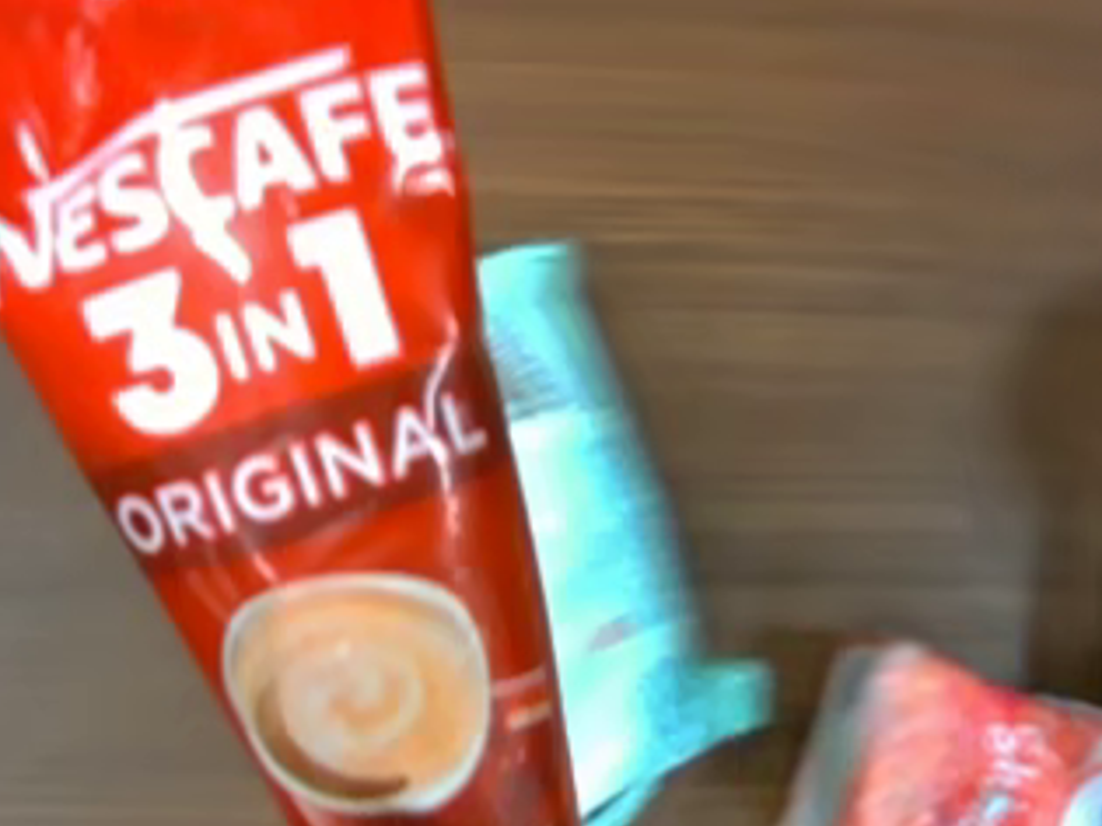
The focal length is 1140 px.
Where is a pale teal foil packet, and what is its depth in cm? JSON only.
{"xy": [662, 701], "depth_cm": 23.1}
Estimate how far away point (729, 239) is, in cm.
27.0
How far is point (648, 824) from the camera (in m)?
0.270
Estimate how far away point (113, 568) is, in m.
0.253
